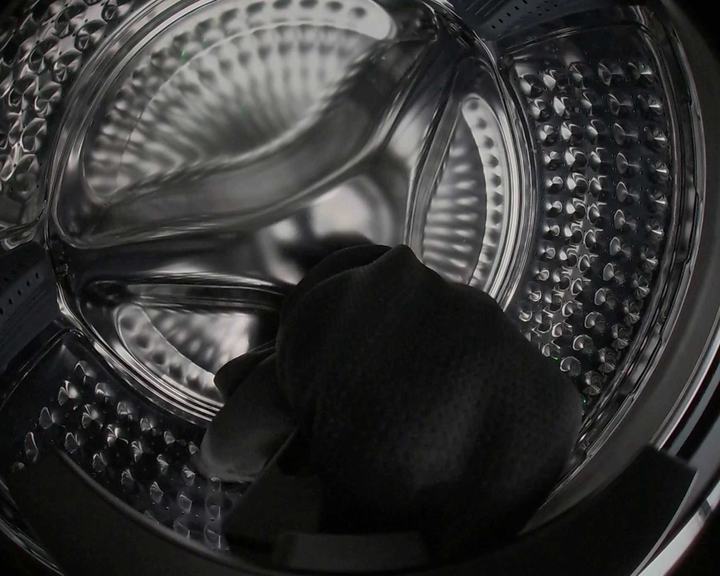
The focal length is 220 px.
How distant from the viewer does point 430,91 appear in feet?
0.43

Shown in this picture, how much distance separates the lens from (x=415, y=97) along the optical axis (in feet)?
0.41

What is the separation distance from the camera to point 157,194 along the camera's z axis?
102 millimetres

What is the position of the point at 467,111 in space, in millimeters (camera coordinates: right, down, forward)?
(109, -173, 162)

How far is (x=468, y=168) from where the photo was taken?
19.0 centimetres

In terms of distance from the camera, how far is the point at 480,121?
17.3 centimetres

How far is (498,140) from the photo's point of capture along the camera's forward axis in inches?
7.30

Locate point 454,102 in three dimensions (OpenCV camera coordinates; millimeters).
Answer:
(89, -168, 149)

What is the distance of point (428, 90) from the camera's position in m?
0.13

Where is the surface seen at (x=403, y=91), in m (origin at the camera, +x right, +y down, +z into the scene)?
(0.034, -0.144, 0.122)

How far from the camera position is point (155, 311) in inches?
5.05

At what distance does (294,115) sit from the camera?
11.1 centimetres
